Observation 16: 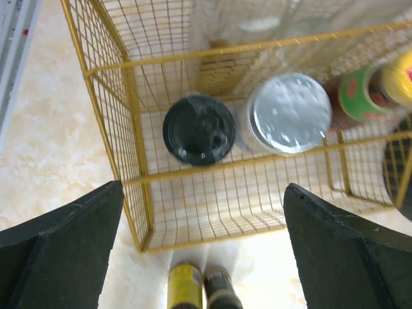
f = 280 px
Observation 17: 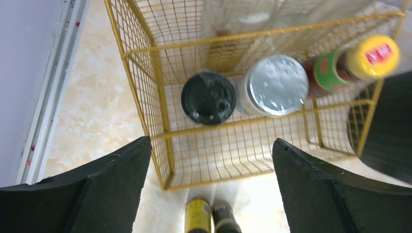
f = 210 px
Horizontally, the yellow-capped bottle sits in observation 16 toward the right.
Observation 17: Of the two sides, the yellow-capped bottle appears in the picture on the right.
